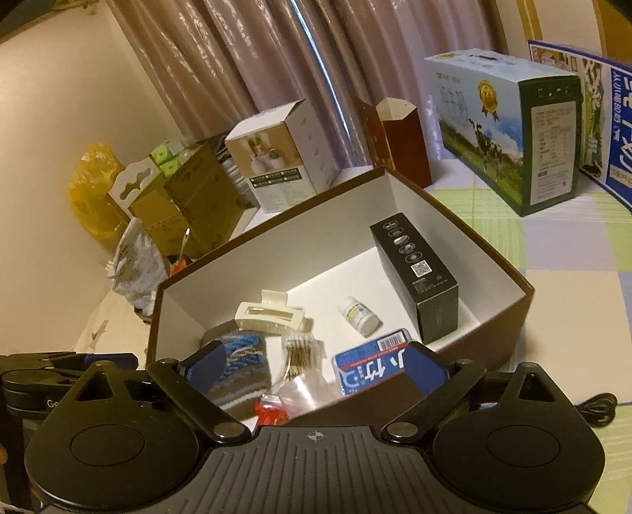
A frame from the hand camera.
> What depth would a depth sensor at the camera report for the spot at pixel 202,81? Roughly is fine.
133 cm
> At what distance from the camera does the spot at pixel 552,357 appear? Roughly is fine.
22 cm
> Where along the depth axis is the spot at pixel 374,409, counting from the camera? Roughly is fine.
20 cm
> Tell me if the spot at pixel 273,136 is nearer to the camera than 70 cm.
yes
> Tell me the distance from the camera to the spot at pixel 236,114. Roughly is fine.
138 cm
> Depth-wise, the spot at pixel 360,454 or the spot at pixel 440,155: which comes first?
the spot at pixel 360,454
